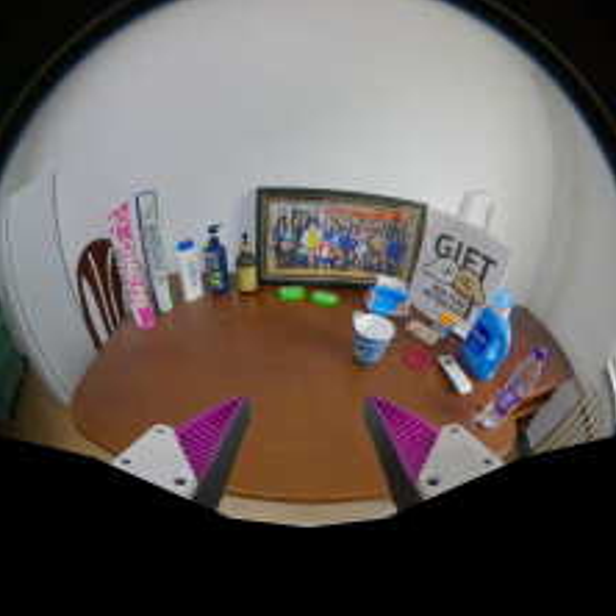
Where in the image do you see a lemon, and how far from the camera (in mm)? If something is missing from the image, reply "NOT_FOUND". NOT_FOUND
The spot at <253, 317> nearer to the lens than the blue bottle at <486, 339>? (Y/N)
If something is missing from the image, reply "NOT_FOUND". N
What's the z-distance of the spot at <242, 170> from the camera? Depth: 723 millimetres.
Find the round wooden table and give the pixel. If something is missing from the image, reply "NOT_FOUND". <262, 373>
